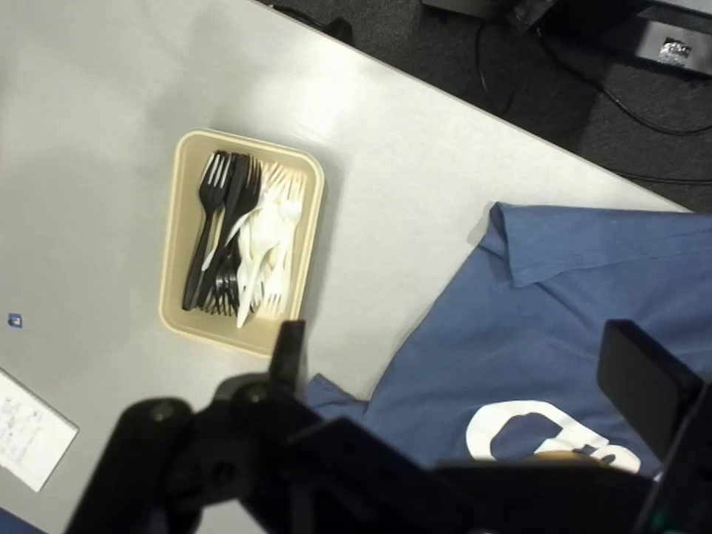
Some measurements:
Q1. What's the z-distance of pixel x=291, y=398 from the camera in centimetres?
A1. 11.5 cm

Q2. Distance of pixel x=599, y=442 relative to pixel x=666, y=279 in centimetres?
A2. 18.6 cm

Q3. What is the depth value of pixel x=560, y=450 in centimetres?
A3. 58.9 cm

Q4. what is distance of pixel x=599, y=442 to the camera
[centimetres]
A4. 58.0 cm

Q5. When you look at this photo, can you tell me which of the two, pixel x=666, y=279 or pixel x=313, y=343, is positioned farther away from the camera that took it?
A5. pixel x=313, y=343

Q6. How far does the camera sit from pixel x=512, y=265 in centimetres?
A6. 51.7 cm

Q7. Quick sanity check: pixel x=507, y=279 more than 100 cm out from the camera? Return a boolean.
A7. false

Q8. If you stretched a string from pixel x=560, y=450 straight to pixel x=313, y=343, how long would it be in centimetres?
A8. 29.2 cm

